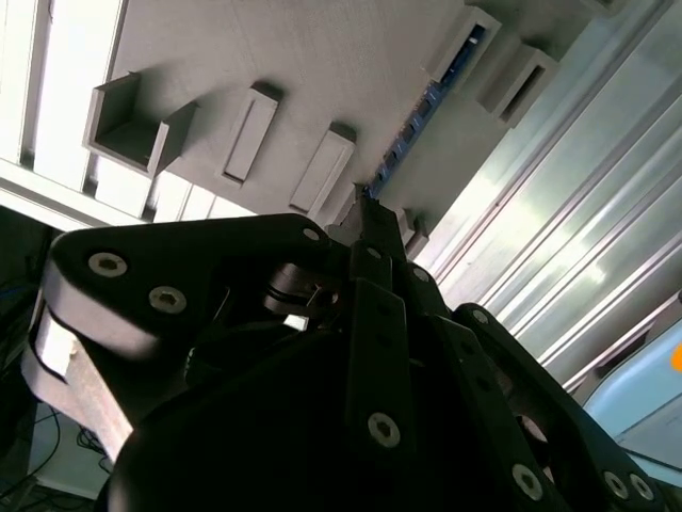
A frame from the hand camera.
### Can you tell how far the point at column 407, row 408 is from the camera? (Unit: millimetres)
71 mm

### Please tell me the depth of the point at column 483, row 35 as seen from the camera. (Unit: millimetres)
190 mm

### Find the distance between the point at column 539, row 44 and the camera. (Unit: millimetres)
213 mm

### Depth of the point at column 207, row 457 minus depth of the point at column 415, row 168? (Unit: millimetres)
-194 mm

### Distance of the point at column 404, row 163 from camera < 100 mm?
No

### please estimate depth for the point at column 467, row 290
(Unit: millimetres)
304 mm

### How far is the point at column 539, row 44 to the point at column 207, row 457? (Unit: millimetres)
238 mm

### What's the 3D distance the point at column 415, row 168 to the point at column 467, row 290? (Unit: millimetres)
106 mm

